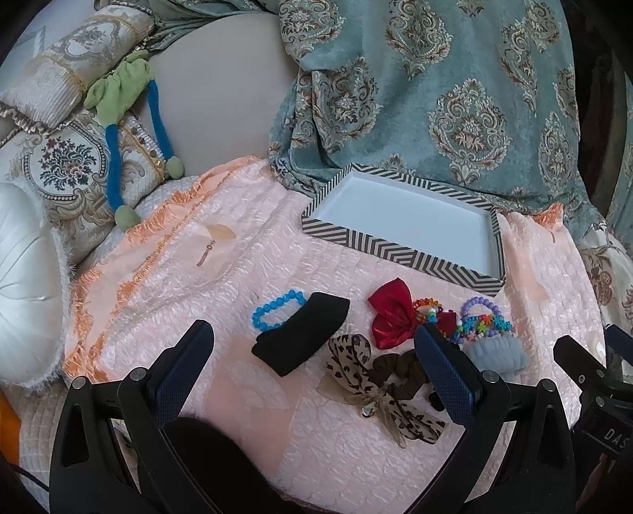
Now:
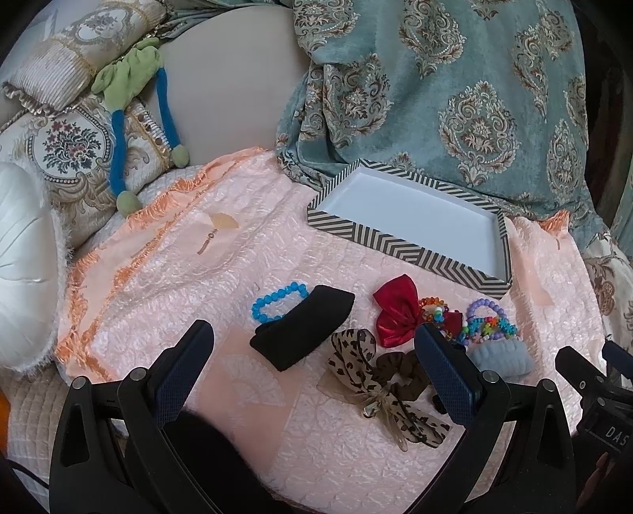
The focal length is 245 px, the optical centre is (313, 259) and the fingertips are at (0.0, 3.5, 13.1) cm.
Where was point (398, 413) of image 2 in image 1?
[395, 412]
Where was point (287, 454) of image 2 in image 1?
[292, 455]
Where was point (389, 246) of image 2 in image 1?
[382, 250]
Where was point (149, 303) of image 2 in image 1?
[153, 316]
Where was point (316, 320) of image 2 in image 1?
[314, 326]
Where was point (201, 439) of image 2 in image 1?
[211, 444]
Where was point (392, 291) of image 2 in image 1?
[386, 295]
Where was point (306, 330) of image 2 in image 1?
[304, 336]
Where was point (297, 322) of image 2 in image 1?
[296, 329]
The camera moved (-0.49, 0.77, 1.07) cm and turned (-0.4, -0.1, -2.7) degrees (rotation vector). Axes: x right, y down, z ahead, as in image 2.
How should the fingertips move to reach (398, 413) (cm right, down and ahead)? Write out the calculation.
Same point in image 1: (395, 412)
Lens distortion: too large to triangulate
Estimated depth ≈ 16.6 cm
Right of the camera ≈ 7.1 cm
Down from the camera ≈ 12.9 cm
Offset = (right, down, depth) - fingertips = (7.1, 12.9, 16.6) - (0.0, 3.5, 13.1) = (7.1, 9.4, 3.5) cm
Is that point where the fingertips would close? no
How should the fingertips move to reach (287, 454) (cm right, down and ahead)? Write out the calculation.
Same point in image 1: (292, 455)
Lens distortion: too large to triangulate
Estimated depth ≈ 16.2 cm
Right of the camera ≈ -2.3 cm
Down from the camera ≈ 17.1 cm
Offset = (right, down, depth) - fingertips = (-2.3, 17.1, 16.2) - (0.0, 3.5, 13.1) = (-2.3, 13.6, 3.1) cm
Is that point where the fingertips would close? no
